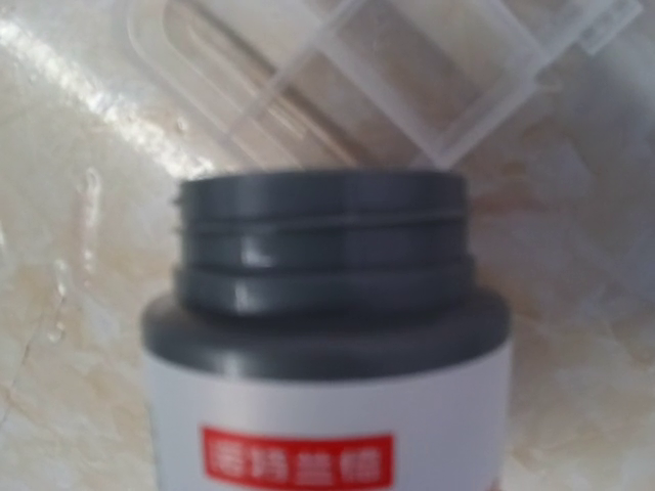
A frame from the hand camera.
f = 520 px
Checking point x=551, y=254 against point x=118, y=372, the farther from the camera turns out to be point x=118, y=372.
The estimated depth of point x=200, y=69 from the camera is 10.6cm.
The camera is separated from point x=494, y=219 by 11.0cm.
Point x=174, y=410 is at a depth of 5.5cm.
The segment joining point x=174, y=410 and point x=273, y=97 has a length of 7.2cm.
